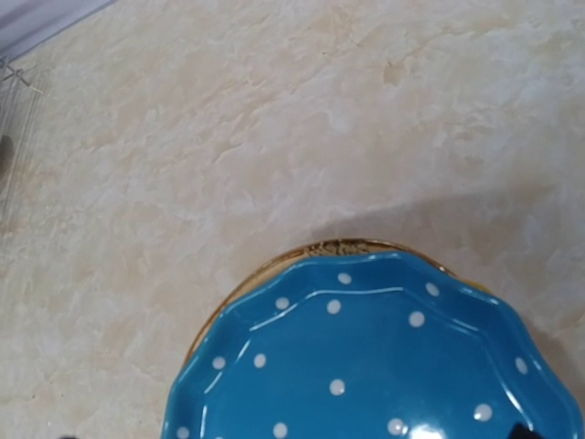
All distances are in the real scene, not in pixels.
**Give me the direct distance from the spot at pixel column 27, row 217 to the spot at pixel column 146, row 222.**
Roughly 0.170 metres

**How much distance separates the camera from the spot at pixel column 410, row 409?**
Roughly 0.188 metres

**Say the depth of the spot at pixel column 525, row 140.**
Roughly 0.265 metres

**What's the range from the camera to the spot at pixel column 121, row 417?**
Roughly 0.314 metres

**depth of the spot at pixel column 378, row 144**
Roughly 0.305 metres

**Distance of the spot at pixel column 525, row 140 relative to the spot at pixel column 121, row 417?**
Roughly 0.332 metres

**depth of the spot at pixel column 117, row 234**
Roughly 0.376 metres

**Is the distance from the camera to the spot at pixel column 27, row 217 greater than the distance to the spot at pixel column 146, row 222? Write 1 for yes and 0 for no.**
1

